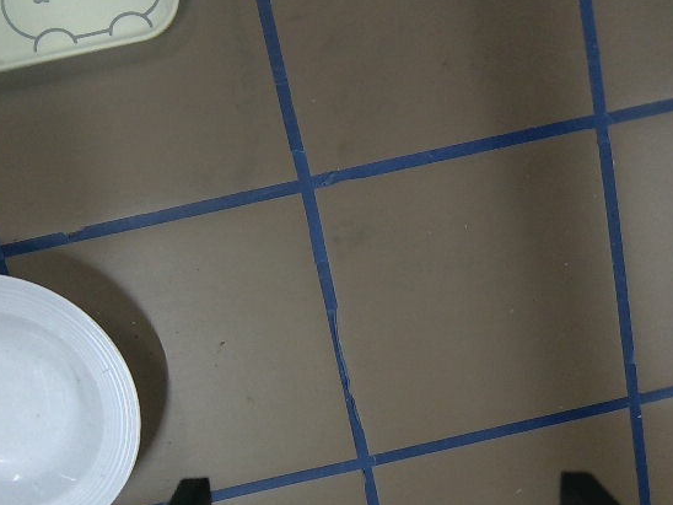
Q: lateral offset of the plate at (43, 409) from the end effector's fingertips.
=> left 250 mm
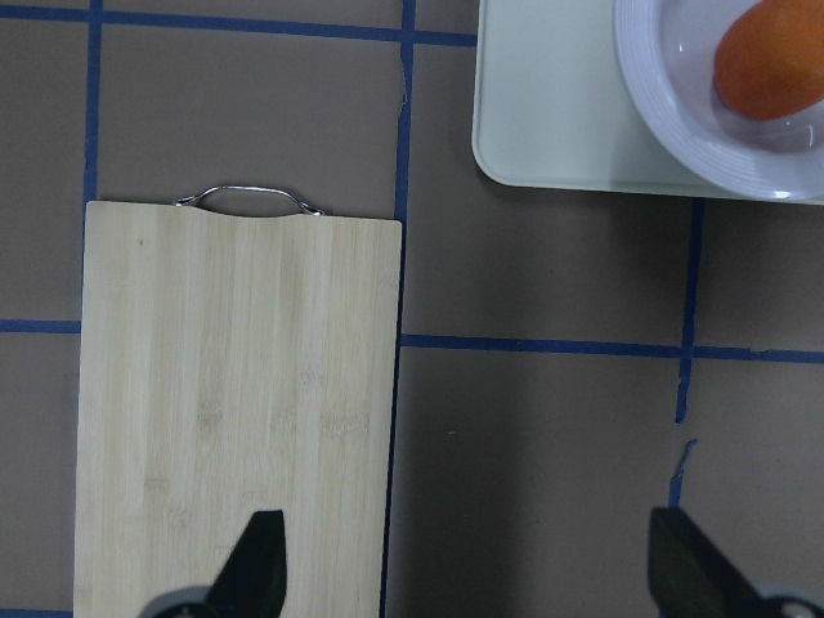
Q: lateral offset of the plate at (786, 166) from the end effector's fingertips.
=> right 223 mm
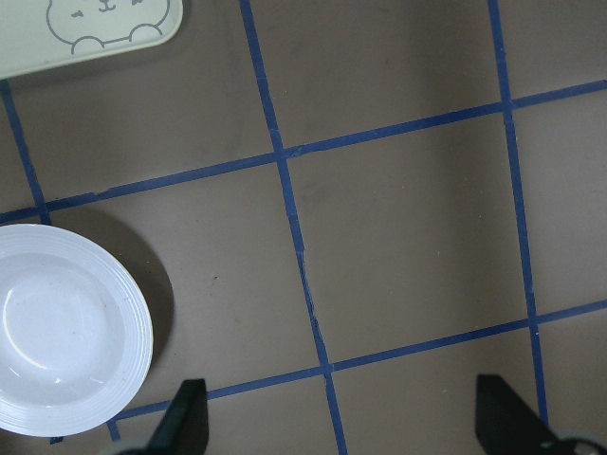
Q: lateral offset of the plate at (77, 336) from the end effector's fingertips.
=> left 252 mm
